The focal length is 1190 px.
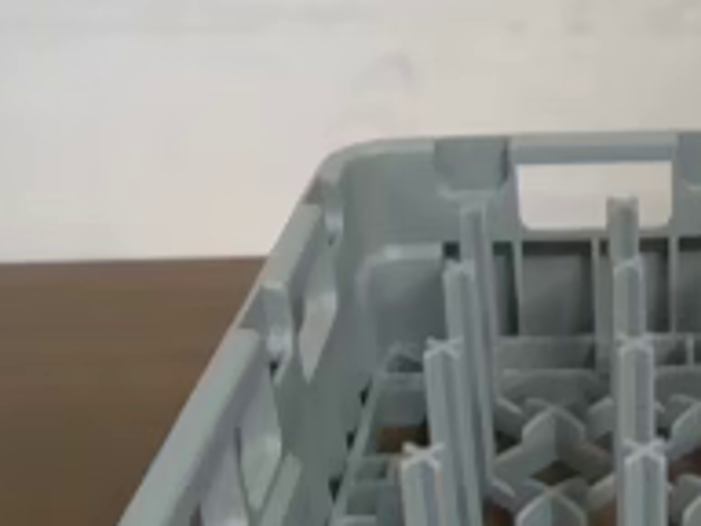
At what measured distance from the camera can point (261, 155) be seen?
642 millimetres

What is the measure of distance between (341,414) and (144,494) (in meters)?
0.164

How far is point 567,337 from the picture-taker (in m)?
0.490

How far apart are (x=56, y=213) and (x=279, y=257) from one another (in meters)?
0.313

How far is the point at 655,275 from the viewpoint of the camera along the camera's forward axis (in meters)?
0.486

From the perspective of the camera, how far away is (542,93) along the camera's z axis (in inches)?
23.70

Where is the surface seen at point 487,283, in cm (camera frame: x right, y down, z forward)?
(5.7, 0.8, 48.3)

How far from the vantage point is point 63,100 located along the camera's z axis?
64.8 cm

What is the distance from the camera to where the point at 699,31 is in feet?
1.887

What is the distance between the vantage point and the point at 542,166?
1.557 feet

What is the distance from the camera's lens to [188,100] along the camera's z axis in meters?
0.636

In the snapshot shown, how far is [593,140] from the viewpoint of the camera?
462 mm

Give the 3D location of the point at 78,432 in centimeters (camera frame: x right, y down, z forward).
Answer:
(-10.8, 7.0, 51.2)

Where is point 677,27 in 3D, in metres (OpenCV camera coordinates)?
(0.161, -0.117, 0.577)
